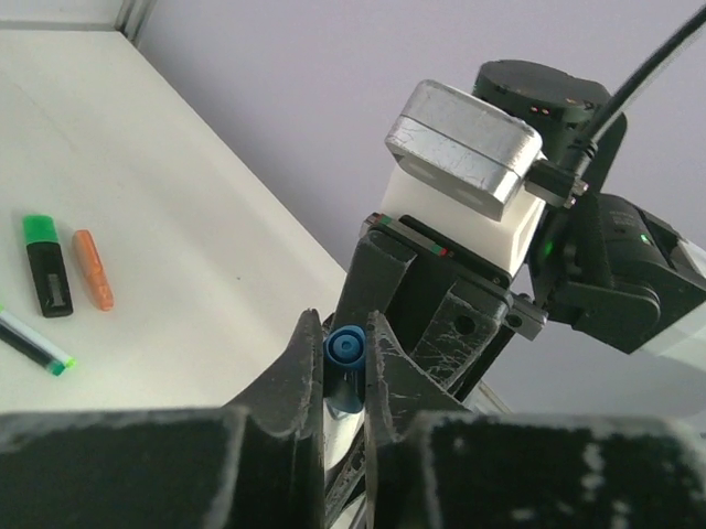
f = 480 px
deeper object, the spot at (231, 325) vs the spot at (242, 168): spot at (242, 168)
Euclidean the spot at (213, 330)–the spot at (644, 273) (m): 0.417
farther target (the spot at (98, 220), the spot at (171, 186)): spot at (171, 186)
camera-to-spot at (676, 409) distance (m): 0.671
